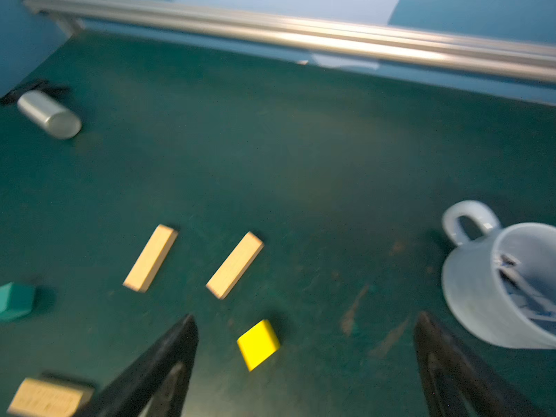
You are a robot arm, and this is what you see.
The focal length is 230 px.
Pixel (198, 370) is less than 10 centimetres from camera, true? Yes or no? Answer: no
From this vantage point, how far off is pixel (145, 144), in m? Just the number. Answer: 0.430
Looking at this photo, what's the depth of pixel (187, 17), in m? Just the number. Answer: 0.447
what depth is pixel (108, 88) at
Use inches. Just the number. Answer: 20.1
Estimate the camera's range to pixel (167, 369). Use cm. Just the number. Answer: 8.6
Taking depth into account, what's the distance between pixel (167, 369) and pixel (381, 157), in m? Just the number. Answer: 0.346
